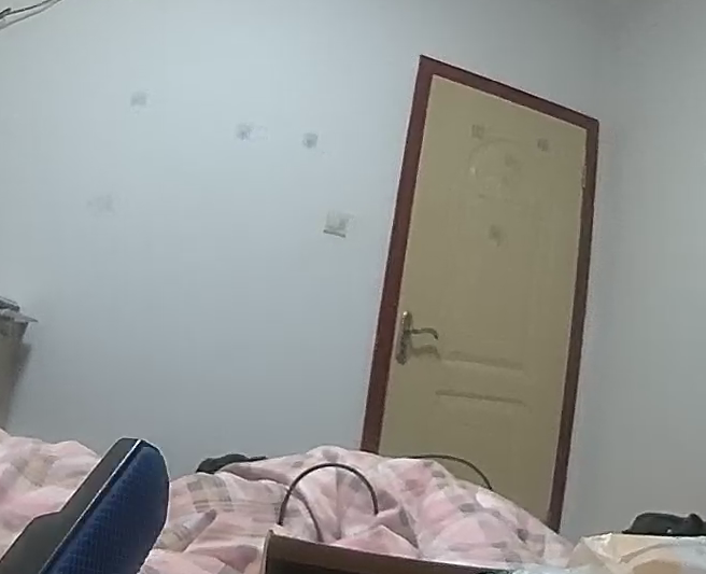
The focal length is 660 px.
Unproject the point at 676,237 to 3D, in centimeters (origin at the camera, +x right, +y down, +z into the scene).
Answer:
(123.1, -18.0, 231.5)

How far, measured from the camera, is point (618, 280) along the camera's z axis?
259.7 centimetres

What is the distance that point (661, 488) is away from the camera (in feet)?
6.988

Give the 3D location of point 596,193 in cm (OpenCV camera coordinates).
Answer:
(109.3, -41.8, 282.0)

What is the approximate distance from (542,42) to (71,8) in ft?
6.748

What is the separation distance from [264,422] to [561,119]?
1.826 meters

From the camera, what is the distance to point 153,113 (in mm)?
2233

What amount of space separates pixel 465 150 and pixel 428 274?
542mm

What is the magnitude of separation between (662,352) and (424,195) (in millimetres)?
1099

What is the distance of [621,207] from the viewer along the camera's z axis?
8.693ft

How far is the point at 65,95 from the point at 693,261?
7.732ft

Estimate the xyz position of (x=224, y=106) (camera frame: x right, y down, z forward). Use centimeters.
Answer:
(-47.9, -64.7, 232.3)

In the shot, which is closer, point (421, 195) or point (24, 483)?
point (24, 483)

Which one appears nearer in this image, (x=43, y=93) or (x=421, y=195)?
(x=43, y=93)

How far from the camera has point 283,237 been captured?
2.358 m

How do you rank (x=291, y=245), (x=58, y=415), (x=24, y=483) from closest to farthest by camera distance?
(x=24, y=483) → (x=58, y=415) → (x=291, y=245)

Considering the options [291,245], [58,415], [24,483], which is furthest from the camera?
[291,245]

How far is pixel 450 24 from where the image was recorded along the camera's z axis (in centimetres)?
266.8

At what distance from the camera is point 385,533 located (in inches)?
22.06

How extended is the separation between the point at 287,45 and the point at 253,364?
1197mm

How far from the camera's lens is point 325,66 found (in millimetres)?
2470

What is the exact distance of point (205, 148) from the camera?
2289mm

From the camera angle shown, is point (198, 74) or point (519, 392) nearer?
point (198, 74)
